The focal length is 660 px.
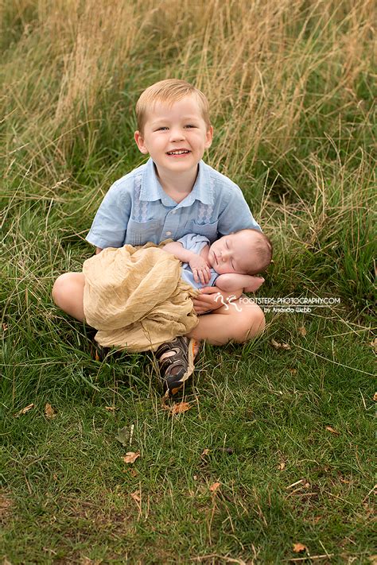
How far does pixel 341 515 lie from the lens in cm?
252

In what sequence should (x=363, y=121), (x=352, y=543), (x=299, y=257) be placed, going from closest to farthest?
1. (x=352, y=543)
2. (x=299, y=257)
3. (x=363, y=121)

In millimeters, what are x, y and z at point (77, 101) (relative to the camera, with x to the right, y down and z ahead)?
(-751, -1228, 4480)

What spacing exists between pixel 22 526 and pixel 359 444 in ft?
4.62

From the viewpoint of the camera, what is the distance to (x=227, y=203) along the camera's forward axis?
3.31 metres

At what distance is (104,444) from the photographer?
279cm

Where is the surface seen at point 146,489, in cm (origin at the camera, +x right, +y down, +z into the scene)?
(-16, 82, 260)

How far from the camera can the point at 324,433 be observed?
2.86m

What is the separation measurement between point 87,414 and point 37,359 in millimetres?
352

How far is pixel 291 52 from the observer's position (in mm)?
4781

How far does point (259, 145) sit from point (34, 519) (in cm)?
277

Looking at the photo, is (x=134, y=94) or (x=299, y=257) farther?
(x=134, y=94)

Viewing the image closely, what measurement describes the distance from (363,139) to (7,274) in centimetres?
254

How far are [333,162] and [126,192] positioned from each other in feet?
5.45

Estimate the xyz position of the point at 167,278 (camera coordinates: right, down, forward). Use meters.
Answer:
(-0.10, -0.02, 3.01)

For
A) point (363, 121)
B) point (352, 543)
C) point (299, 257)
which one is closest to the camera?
point (352, 543)

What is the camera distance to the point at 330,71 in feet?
16.0

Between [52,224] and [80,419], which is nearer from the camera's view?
[80,419]

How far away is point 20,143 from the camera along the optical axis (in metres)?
4.29

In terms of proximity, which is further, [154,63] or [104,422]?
[154,63]

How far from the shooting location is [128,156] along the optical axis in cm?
443

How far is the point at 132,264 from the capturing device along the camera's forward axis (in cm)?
303

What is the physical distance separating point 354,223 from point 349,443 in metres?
1.38
